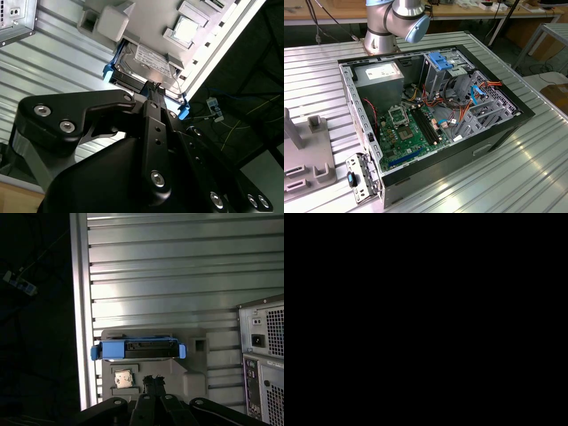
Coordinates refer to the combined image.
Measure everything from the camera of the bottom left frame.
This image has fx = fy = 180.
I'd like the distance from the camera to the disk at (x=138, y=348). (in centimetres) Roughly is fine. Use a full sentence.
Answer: The disk at (x=138, y=348) is at a depth of 21 cm.
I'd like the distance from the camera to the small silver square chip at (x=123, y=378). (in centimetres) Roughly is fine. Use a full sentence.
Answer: The small silver square chip at (x=123, y=378) is at a depth of 34 cm.
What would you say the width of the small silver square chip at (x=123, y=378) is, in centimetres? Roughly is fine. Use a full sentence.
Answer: The estimated width of the small silver square chip at (x=123, y=378) is 4 cm.
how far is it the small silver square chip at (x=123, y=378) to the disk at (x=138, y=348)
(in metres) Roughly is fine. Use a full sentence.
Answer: In the real scene, the small silver square chip at (x=123, y=378) and the disk at (x=138, y=348) are separated by 0.16 m, point to point.
